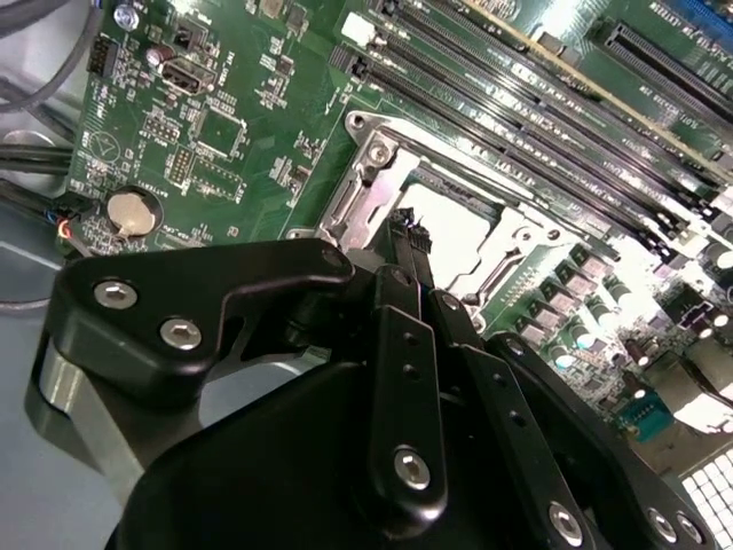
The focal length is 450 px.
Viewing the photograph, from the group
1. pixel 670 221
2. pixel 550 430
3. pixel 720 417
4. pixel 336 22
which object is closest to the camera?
pixel 550 430

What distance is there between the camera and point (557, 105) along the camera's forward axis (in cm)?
16.1

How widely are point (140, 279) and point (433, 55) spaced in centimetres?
12.6

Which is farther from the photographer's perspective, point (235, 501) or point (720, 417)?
point (720, 417)

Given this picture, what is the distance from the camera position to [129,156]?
0.600ft

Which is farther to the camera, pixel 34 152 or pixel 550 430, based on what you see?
pixel 34 152

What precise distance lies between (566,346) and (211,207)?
179 mm

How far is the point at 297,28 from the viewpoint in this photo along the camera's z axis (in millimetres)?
156

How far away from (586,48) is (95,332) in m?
0.17

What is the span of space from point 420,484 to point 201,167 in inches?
6.29

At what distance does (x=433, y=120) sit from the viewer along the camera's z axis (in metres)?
0.17

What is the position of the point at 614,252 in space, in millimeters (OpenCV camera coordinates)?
(108, -9, 195)

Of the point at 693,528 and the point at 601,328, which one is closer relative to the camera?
the point at 693,528

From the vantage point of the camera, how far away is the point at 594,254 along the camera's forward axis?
0.20 m

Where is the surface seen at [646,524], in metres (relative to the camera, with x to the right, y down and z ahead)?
(0.048, 0.043, 0.076)

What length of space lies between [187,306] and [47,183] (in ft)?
0.60

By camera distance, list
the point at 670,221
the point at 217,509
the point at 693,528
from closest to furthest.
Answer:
1. the point at 217,509
2. the point at 693,528
3. the point at 670,221

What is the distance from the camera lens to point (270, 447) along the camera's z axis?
6.6 cm

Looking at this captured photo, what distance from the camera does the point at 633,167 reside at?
6.72 inches

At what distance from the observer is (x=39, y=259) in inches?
7.91

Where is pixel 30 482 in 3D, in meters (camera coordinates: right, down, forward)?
(-0.102, 0.064, 0.137)

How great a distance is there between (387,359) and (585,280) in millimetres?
144

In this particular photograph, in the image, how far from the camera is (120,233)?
19.3 cm
